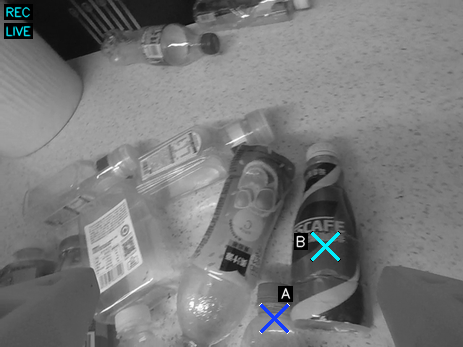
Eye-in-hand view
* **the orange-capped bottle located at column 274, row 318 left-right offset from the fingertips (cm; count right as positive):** +3.2
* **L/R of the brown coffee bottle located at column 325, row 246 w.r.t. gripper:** right
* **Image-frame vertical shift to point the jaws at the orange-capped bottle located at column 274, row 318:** down
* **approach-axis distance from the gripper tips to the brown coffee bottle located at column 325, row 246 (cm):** 9.4
